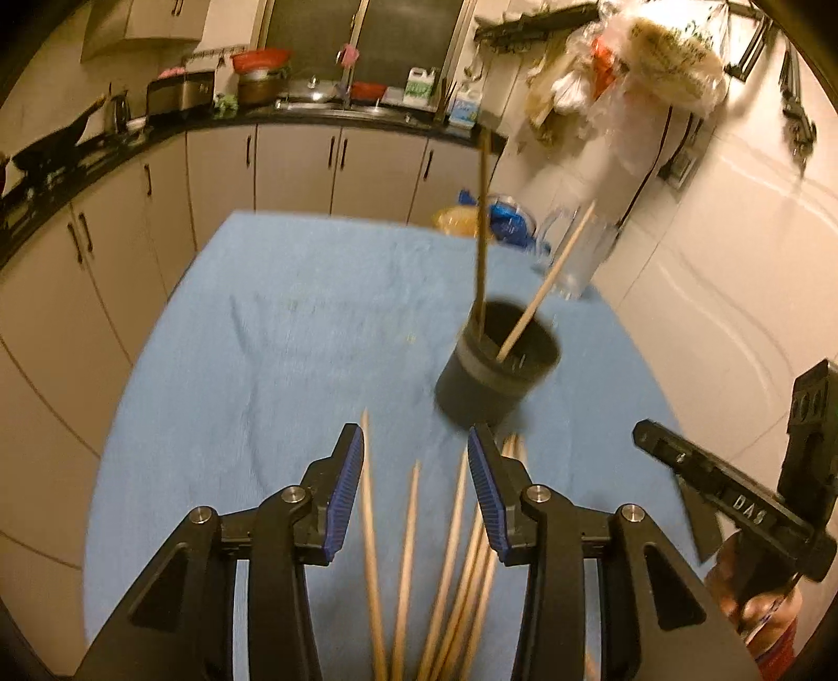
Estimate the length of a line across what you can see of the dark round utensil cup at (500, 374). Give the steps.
Physical span ≈ 6.9 cm
Edge pixels: (460, 336), (523, 397)
Apparent span = √((523 - 460)² + (397 - 336)²) = 88 px
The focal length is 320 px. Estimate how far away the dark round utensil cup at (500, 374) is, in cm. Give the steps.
Distance from the camera = focal length · physical span / apparent span = 320 · 6.9 / 88 = 25.1 cm
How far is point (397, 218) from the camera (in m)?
1.428
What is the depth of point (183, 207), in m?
1.083
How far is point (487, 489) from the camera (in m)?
0.090
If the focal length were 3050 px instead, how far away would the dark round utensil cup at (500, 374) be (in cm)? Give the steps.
Distance from the camera = focal length · physical span / apparent span = 3050 · 6.9 / 88 = 239.1 cm
